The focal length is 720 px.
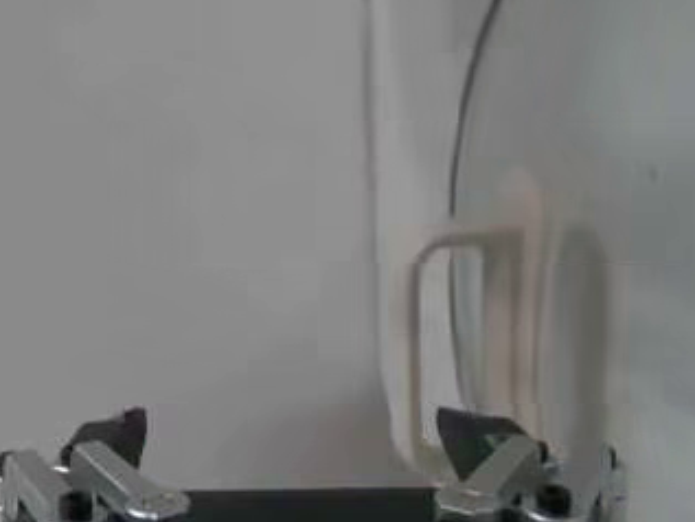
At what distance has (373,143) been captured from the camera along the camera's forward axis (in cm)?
58.4

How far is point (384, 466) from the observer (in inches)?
26.16

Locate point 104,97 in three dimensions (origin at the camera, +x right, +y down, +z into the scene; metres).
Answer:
(-0.191, -0.128, 0.544)

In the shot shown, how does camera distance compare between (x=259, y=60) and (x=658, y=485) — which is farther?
(x=259, y=60)

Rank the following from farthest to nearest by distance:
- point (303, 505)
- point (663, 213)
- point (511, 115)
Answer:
point (511, 115), point (663, 213), point (303, 505)

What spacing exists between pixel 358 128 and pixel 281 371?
0.22 m

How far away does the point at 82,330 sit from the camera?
58.6 cm

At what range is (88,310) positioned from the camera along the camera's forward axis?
0.58 meters

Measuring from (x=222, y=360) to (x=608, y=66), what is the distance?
0.45m

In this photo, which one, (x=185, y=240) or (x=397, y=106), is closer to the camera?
(x=397, y=106)

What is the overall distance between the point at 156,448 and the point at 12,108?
0.31m

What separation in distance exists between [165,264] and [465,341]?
0.29m

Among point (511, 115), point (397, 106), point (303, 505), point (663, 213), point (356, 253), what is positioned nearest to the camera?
point (303, 505)

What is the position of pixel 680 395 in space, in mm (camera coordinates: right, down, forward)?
(93, 38, 217)

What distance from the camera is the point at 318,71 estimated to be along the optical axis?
0.57 metres

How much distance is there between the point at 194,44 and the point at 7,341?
0.29 metres

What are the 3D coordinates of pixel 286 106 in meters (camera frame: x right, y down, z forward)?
(-0.050, -0.123, 0.571)

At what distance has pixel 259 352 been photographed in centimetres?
61.8

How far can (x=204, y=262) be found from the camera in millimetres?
590

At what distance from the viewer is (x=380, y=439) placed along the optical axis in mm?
658

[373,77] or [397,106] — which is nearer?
[397,106]

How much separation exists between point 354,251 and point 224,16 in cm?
21.5

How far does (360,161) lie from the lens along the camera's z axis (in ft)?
1.94
